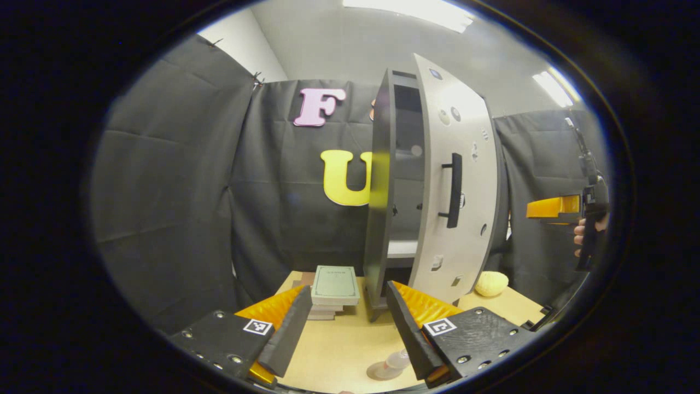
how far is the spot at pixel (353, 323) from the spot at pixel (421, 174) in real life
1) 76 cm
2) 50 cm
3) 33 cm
1) 76 cm
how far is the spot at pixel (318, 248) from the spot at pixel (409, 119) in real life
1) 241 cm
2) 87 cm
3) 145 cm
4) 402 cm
2) 87 cm
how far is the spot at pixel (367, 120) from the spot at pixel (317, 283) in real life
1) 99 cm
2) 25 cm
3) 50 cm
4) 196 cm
1) 99 cm
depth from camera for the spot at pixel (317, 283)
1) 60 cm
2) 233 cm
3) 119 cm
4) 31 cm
1) 60 cm
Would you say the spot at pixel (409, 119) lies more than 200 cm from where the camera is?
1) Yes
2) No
2) No
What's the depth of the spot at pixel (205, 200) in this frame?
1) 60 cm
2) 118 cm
1) 60 cm
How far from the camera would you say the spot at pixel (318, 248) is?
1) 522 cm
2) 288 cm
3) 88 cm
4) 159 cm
3) 88 cm
